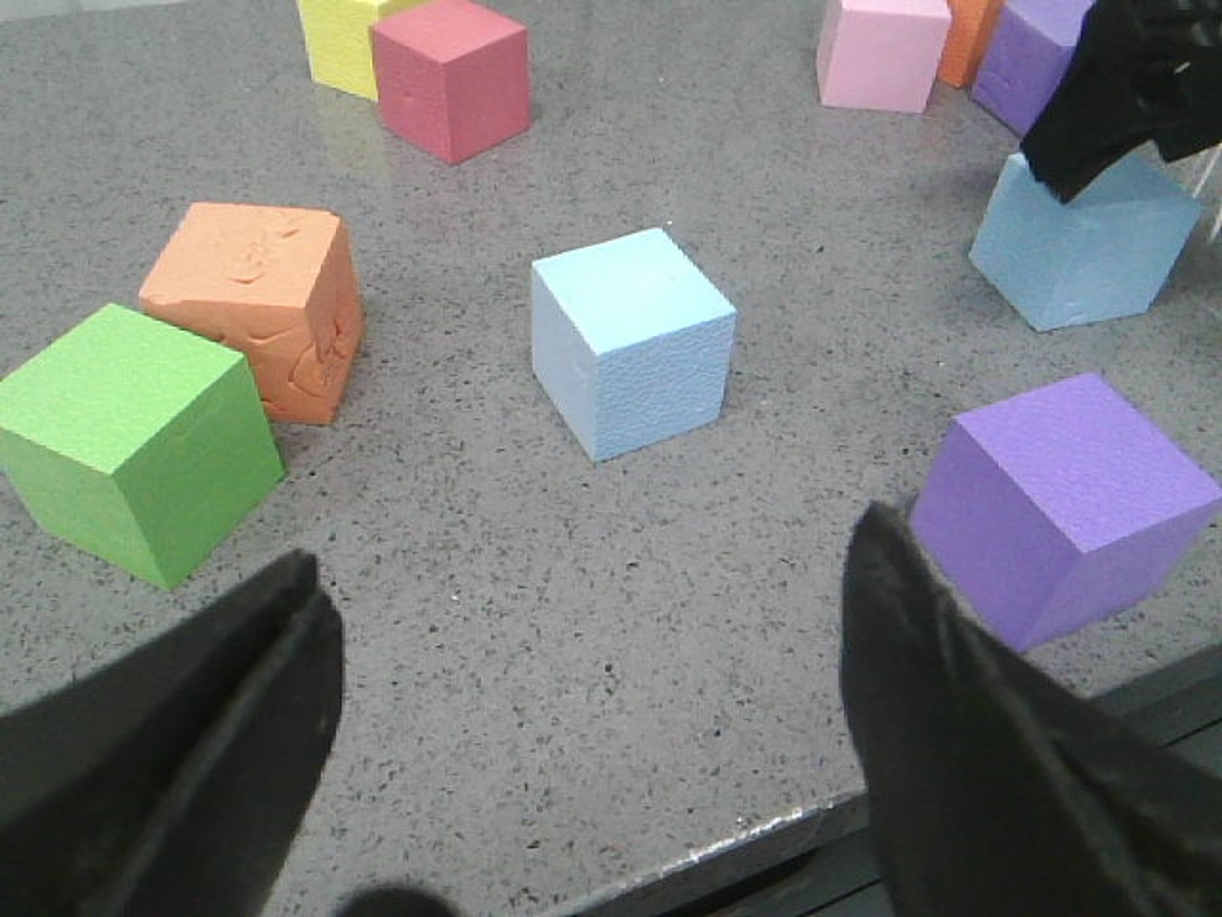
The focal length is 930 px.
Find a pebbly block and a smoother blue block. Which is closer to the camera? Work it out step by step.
Pebbly block: pixel (1058, 511), depth ≈ 28.3 cm
Smoother blue block: pixel (1089, 258), depth ≈ 41.1 cm
Depths: 28.3 < 41.1
Closer: pebbly block
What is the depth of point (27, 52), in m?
0.587
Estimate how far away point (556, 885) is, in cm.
26.1
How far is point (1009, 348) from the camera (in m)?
0.428
